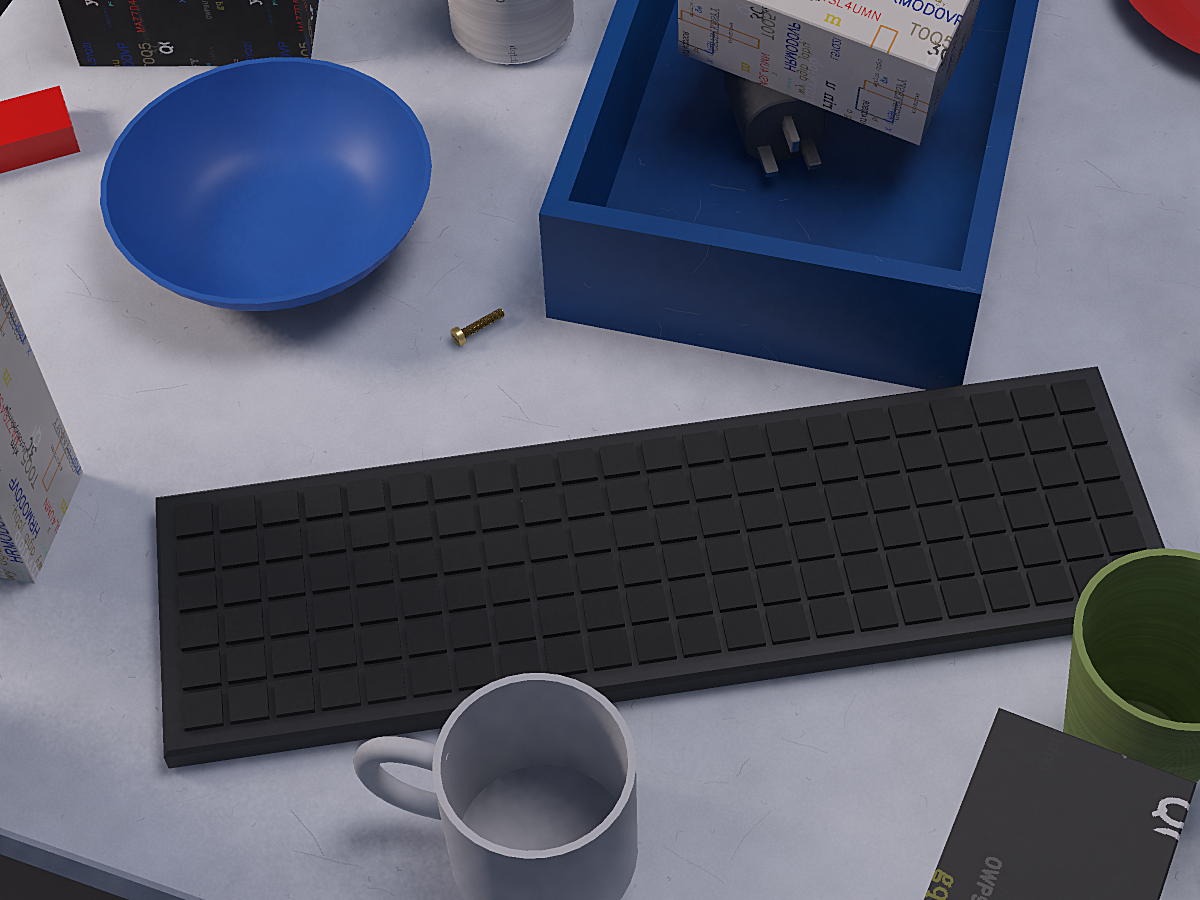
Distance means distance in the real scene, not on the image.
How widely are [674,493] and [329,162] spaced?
271 millimetres

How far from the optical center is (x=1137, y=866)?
0.635 metres

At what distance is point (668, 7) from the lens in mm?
1069

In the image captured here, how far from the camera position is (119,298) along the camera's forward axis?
982mm

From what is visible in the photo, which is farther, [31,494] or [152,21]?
[152,21]

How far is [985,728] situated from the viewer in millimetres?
839

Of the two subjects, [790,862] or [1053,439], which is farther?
[1053,439]

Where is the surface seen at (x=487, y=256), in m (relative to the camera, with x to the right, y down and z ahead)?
(-0.055, -0.095, 0.992)

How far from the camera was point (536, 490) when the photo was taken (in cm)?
89.5

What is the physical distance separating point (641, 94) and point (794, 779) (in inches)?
15.30

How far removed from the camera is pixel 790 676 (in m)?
0.855

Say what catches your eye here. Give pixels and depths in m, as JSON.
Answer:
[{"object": "keyboard", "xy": [639, 561], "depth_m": 0.870}, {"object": "cup", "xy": [1140, 661], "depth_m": 0.820}]

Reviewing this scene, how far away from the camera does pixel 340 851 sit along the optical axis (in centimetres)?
81.4

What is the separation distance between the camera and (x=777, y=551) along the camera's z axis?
34.28 inches

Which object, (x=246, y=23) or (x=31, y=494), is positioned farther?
(x=246, y=23)

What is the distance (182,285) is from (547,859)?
14.55 inches

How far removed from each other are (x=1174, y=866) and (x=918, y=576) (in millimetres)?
157

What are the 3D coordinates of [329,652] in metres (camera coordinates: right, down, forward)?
(-0.114, 0.085, 0.848)
